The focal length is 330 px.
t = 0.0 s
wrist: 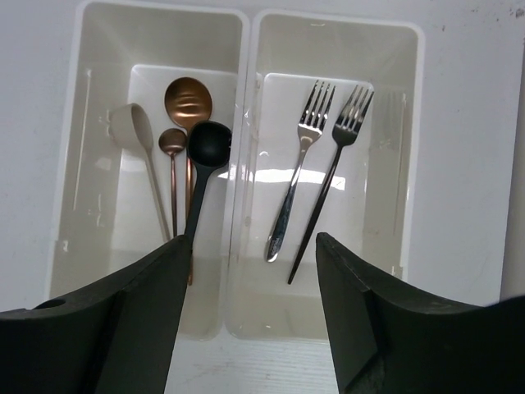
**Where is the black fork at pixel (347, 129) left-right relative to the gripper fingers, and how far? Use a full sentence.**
The lateral shift required before the jaws line up with the black fork at pixel (347, 129) is 9.4 centimetres right.

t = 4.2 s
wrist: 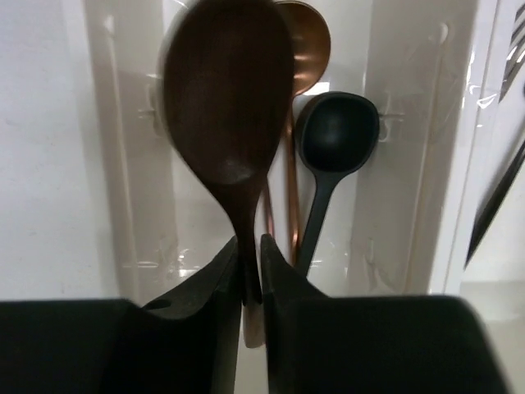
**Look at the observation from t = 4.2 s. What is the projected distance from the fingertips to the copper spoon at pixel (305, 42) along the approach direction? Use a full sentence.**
Projected onto the approach axis, the distance from the fingertips to the copper spoon at pixel (305, 42) comes to 9.0 centimetres.

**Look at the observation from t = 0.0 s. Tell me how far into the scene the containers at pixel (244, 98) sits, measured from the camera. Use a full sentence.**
The distance between the lens and the containers at pixel (244, 98) is 25.9 centimetres.

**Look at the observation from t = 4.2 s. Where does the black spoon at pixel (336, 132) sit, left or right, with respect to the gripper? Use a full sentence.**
The black spoon at pixel (336, 132) is positioned to the gripper's right.

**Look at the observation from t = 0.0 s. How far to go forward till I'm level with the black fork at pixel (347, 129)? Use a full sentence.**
The forward offset of the black fork at pixel (347, 129) from the gripper's fingertips along the tool axis is 19.4 centimetres.

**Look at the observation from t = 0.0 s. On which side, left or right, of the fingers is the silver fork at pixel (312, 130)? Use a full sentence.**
Measured against the claw, the silver fork at pixel (312, 130) lies right.

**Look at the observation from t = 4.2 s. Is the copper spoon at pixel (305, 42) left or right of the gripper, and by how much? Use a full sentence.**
Compared with the fingertips, the copper spoon at pixel (305, 42) sits off to the side by 2.7 centimetres right.

